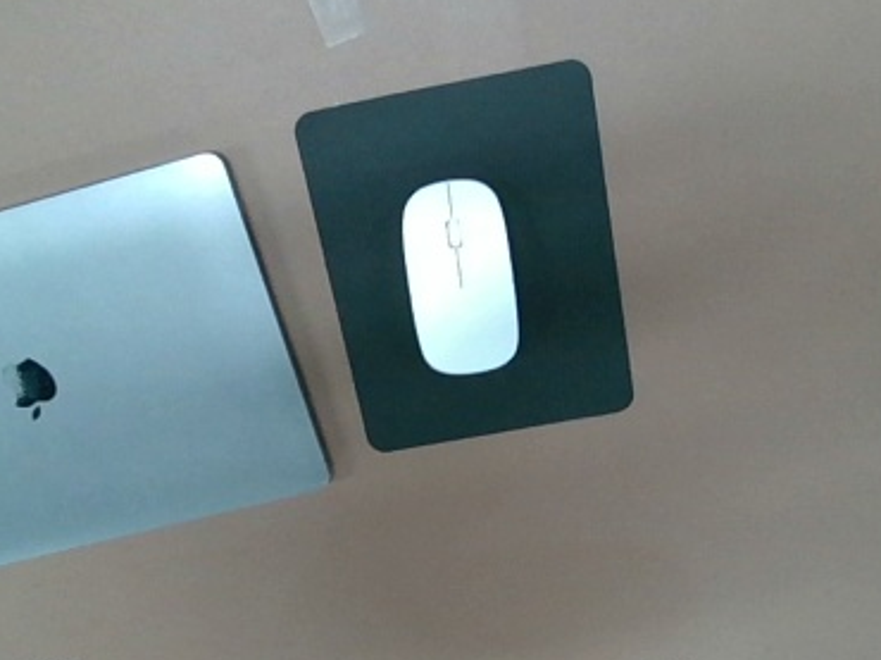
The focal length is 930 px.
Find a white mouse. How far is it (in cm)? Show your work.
Pixel: (463, 289)
Edges: (446, 183), (473, 371)
Span in pixels = sqrt((473 - 446)^2 + (371 - 183)^2) = 190 px
Real span: about 10.8 cm
Depth = focal length * real span / span in pixels = 930 * 10.8 / 190 = 52.9 cm
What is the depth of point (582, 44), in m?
0.488
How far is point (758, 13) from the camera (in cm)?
48.1
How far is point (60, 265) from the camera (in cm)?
51.7
